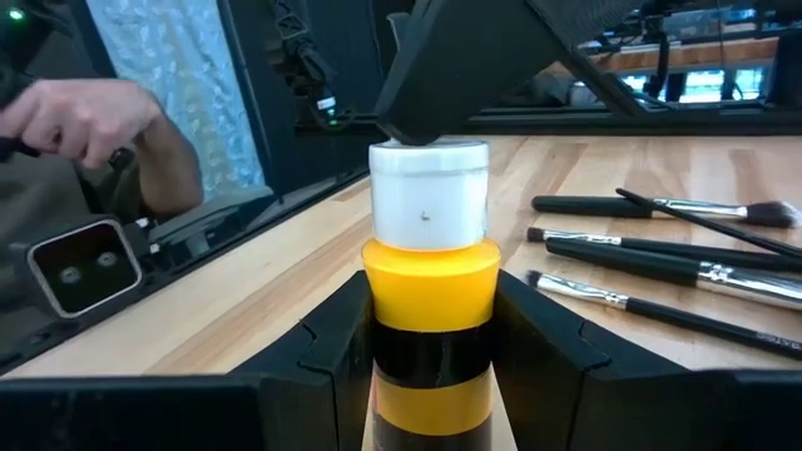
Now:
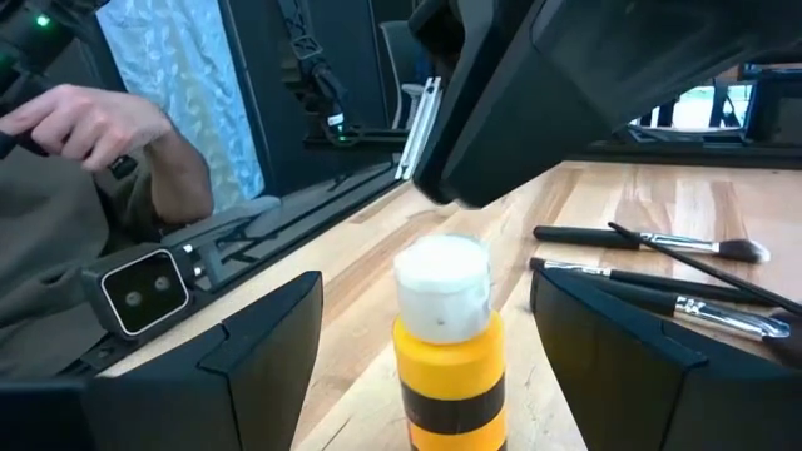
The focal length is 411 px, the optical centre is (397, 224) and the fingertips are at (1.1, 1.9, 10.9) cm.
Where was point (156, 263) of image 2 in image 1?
[100, 236]
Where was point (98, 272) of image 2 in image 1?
[26, 243]
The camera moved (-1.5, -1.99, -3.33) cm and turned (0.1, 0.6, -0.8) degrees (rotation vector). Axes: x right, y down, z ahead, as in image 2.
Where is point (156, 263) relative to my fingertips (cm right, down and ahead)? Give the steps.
Same point in image 1: (100, 236)
Lens distortion: small
Corrected for the turn = (100, 236) rotated by (-0.1, -0.6, 0.8) degrees = (93, 233)
Shift in x = 93 - 156 = -63 px
Pixels from centre = 93 - 397 = -304 px
Depth = (focal length * move right - pixels from centre * move ahead) / shift = (411 * (-1.5) - (-304) * (-3.33)) / (-63) = (-616.5 - 1012.32) / (-63) = -1628.82 / (-63) = 25.9 cm
Right of the camera = (x - centre x) * depth / focal length = (156 - 397) * 25.9 / 411 = -15.2 cm
Down from the camera = (y - centre y) * depth / focal length = (263 - 224) * 25.9 / 411 = 2.5 cm
Offset = (right, down, depth) - fingertips = (-15.2, 2.5, 25.9) - (1.1, 1.9, 10.9) = (-16.3, 0.6, 15.0) cm
Between the fingers? no
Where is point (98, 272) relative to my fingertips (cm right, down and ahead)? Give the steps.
Same point in image 1: (26, 243)
Lens distortion: small
Corrected for the turn = (26, 243) rotated by (-0.1, -0.6, 0.8) degrees = (18, 239)
Shift in x = 18 - 98 = -80 px
Pixels from centre = 18 - 397 = -379 px
Depth = (focal length * move right - pixels from centre * move ahead) / shift = (411 * (-1.5) - (-379) * (-3.33)) / (-80) = (-616.5 - 1262.07) / (-80) = -1878.57 / (-80) = 23.5 cm
Right of the camera ~ -17.3 cm
Down from the camera ~ 2.8 cm
Offset = (right, down, depth) - fingertips = (-17.3, 2.8, 23.5) - (1.1, 1.9, 10.9) = (-18.4, 0.9, 12.6) cm
Between the fingers? no
